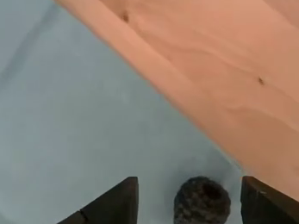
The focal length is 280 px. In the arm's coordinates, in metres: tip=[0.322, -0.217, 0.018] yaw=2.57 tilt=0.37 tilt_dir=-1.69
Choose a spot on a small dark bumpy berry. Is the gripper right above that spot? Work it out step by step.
Small dark bumpy berry: pixel (202, 205)
Where the gripper would land: (193, 187)
Gap right in the picture ≈ 0.003 m
Gap up in the picture ≈ -0.006 m
Picture right, in the arm's axes = (cos(yaw), sin(yaw)) = (cos(2.57), sin(2.57)) = (-0.841, 0.541)
Picture up, in the arm's axes = (-sin(yaw), cos(yaw)) = (-0.541, -0.841)
Move = gap right · picture right + gap up · picture up = 0.003 · (-0.841, 0.541) + (-0.006) · (-0.541, -0.841) = (0.001, 0.007) m
Goal = tip + move = (0.322, -0.217) + (0.001, 0.007) = (0.323, -0.210) m
Distance to move = √(0.001² + 0.007²) = 0.007 m
Lined up (within 0.02 m)? 0.007 < 0.02, so yes
